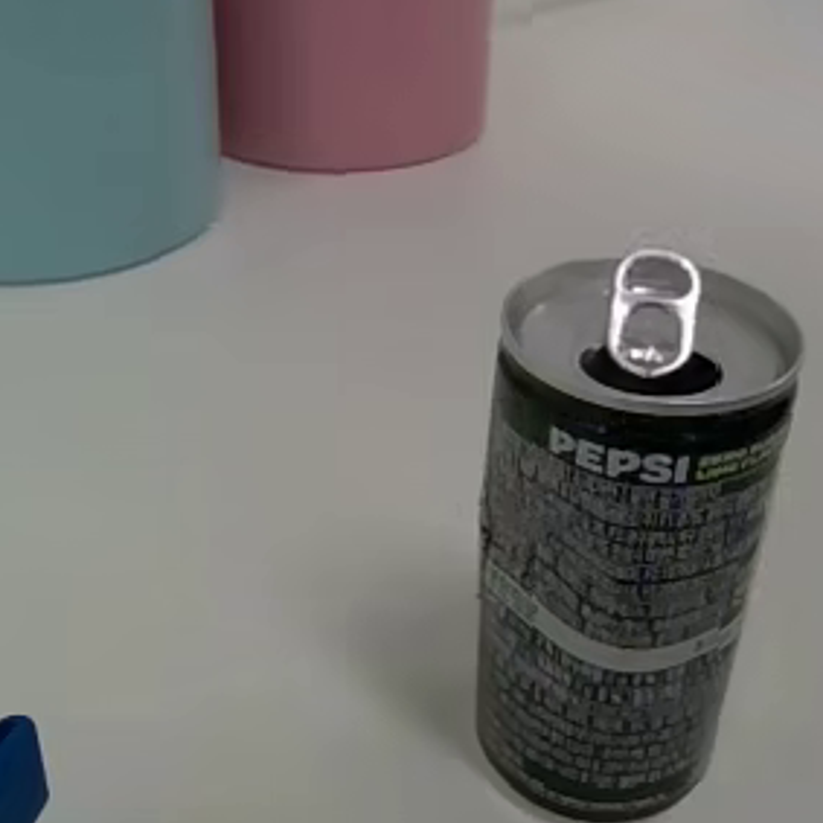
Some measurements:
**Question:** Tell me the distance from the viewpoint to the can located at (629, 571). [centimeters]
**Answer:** 19.3

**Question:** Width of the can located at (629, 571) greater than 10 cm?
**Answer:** no

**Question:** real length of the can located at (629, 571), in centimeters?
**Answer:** 11.6

